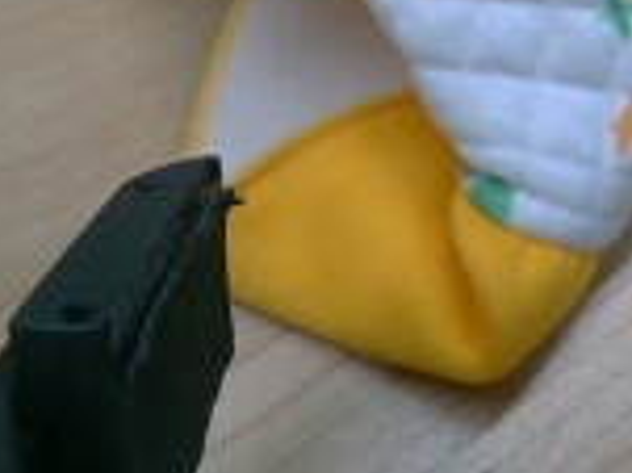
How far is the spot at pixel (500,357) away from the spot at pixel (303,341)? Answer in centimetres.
3.2 cm

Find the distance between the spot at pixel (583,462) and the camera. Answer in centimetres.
13.2 cm

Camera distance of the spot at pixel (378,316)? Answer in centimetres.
13.6 cm

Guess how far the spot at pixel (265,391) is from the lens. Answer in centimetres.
14.2 cm

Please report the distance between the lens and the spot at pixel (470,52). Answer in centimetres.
13.2 cm

